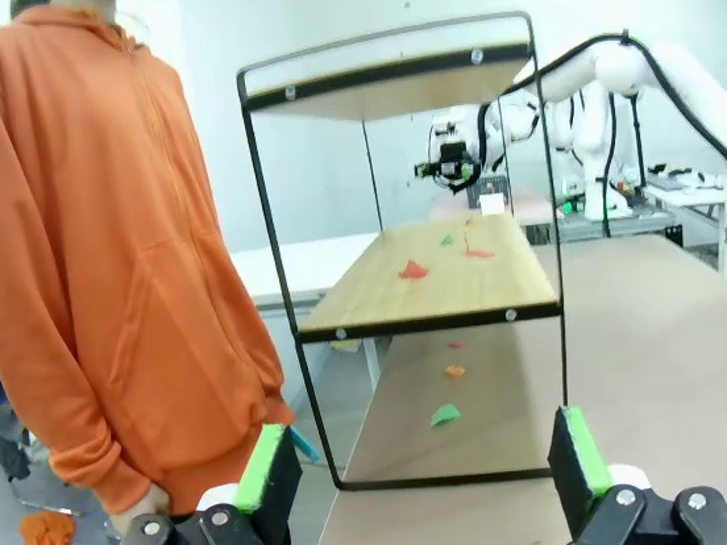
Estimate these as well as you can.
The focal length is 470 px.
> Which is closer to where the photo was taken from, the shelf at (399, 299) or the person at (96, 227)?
the shelf
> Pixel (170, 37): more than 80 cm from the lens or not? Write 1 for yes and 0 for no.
1
